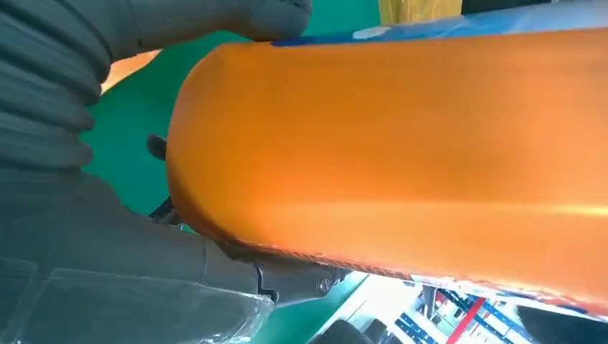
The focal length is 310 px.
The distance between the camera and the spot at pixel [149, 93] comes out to 216 millimeters.
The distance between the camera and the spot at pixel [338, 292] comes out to 650 millimeters.
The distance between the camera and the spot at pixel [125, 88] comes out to 205 millimeters.
